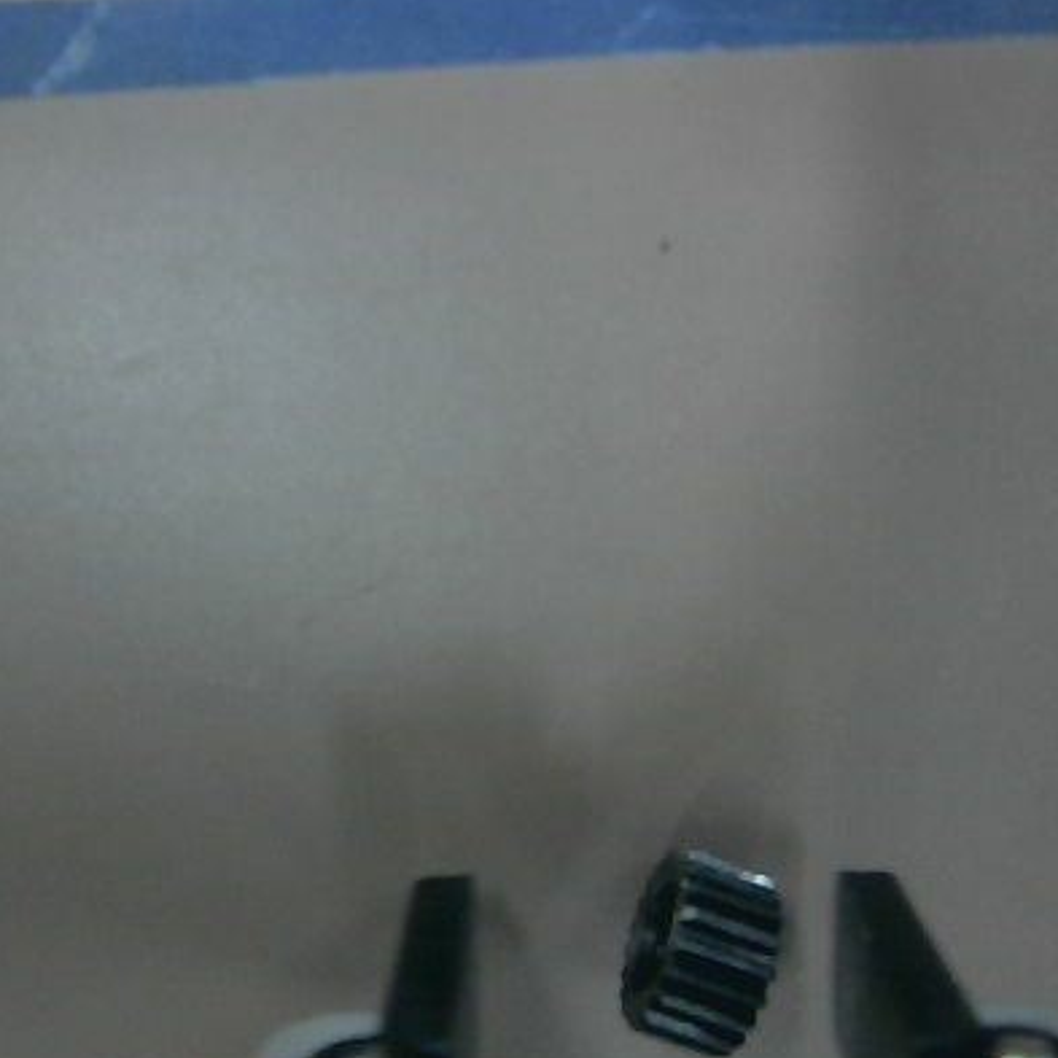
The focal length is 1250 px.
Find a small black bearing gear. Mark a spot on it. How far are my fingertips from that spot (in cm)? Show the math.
Where the fingertips would meet: at (653, 945), depth: about 16.0 cm
Small black bearing gear: at (703, 951), depth: about 14.9 cm
Forward = object depth - fingertip depth = 14.9 - 16.0 = -1.1 cm
Right of the fingertips: about 0.5 cm
Down from the fingertips: about -0.3 cm
Distance = sqrt(forward^2 + right^2 + down^2) = sqrt((-1.1)^2 + 0.5^2 + (-0.3)^2) = 1.2 cm
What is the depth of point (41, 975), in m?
0.160
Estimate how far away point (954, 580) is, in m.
0.153
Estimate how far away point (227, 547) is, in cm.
14.9
